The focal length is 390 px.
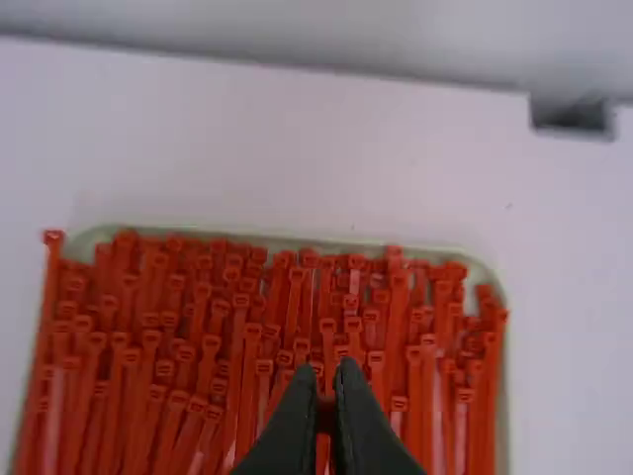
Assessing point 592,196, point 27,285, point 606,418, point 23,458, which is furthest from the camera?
point 592,196

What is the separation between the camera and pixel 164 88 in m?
0.251

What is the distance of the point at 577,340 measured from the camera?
0.801ft

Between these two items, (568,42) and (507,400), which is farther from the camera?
(568,42)

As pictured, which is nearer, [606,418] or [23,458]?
[23,458]

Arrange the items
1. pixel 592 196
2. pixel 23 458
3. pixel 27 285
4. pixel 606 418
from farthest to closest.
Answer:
1. pixel 592 196
2. pixel 606 418
3. pixel 27 285
4. pixel 23 458

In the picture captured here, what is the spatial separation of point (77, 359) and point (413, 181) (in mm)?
220

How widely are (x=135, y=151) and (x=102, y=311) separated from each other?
0.099m

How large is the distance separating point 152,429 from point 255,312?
7.8 cm

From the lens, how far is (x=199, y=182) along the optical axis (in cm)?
24.0

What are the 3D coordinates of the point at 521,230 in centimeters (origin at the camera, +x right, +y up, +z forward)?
(13.1, 0.7, 25.7)

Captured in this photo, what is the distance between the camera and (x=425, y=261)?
23.5cm

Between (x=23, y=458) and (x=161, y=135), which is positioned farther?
(x=161, y=135)

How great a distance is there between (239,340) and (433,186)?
0.156 metres

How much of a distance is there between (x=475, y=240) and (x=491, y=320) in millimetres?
52

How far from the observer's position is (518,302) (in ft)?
0.806

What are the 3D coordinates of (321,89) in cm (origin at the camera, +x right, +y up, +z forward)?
(-0.2, 10.4, 26.4)

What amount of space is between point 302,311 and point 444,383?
9.0cm

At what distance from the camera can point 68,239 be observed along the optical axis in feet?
0.705

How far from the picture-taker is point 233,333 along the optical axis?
8.21 inches

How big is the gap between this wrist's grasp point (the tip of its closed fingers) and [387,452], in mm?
40

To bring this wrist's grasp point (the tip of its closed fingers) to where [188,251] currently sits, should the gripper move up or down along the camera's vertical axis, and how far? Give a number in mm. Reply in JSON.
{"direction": "up", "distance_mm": 28}

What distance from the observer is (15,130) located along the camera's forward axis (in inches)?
9.21

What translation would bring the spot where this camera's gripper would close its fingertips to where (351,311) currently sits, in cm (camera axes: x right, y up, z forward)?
(1.4, -0.5, 12.3)

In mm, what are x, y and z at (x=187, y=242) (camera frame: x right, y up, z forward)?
(-79, -1, 222)

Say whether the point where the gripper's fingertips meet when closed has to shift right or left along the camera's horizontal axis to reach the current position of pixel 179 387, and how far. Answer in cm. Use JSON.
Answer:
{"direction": "left", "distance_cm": 7.7}

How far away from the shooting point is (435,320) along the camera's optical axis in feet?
0.734
